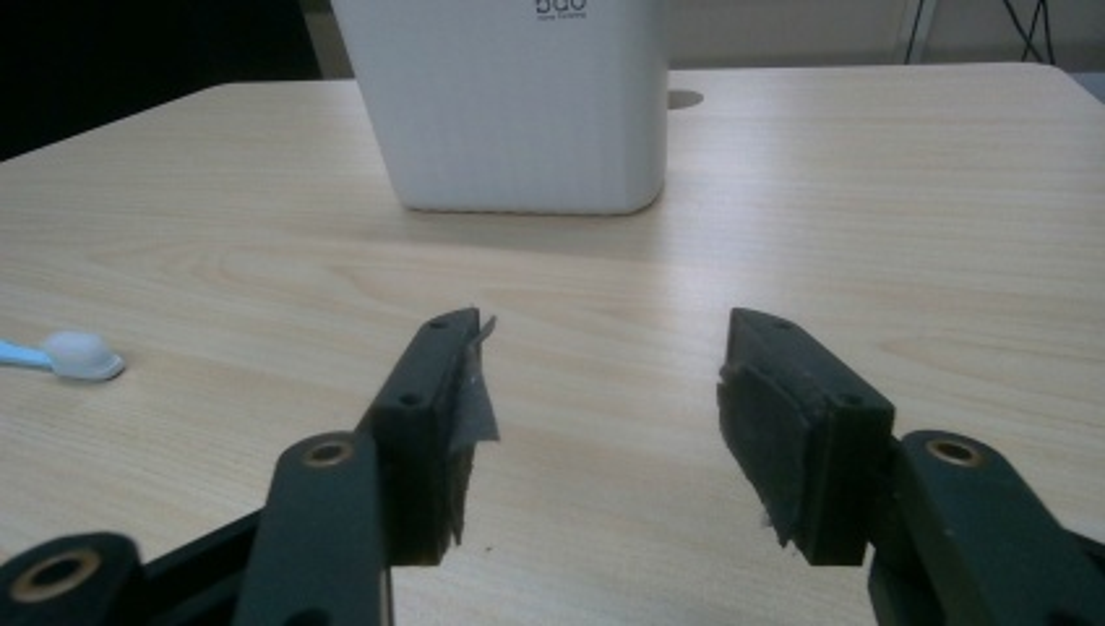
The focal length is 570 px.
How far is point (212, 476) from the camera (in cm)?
17.6
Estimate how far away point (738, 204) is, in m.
0.275
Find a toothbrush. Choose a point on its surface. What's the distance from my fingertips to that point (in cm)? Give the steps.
Where the fingertips would meet: at (596, 345), depth ≈ 11.2 cm
Toothbrush: at (74, 356), depth ≈ 21.6 cm
Ahead = object depth − fingertip depth = 21.6 − 11.2 = 10.4 cm
Right of the fingertips ≈ -19.3 cm
Down from the fingertips ≈ 1.0 cm
Total distance = √(ahead² + right² + down²) = √(10.4² + (-19.3)² + 1.0²) = 21.9 cm
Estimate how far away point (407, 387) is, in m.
0.076
